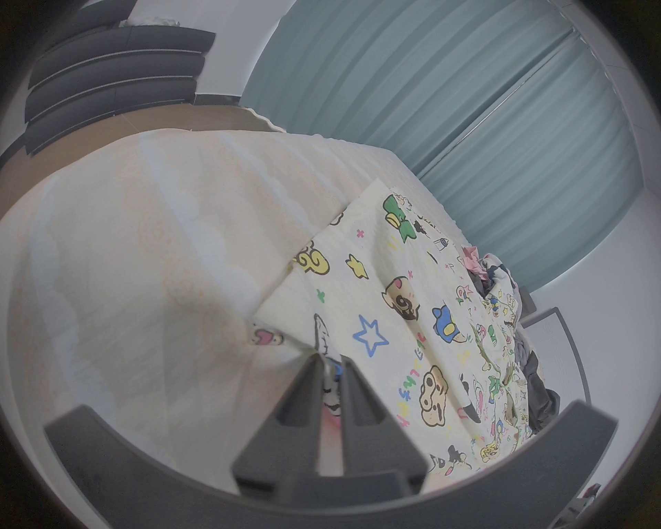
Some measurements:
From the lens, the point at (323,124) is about 1150 millimetres away.
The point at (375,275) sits 140 millimetres from the camera.
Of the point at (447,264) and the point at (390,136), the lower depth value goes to the point at (447,264).
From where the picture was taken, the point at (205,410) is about 42 millimetres away.
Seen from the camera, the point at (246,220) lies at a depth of 98 millimetres.
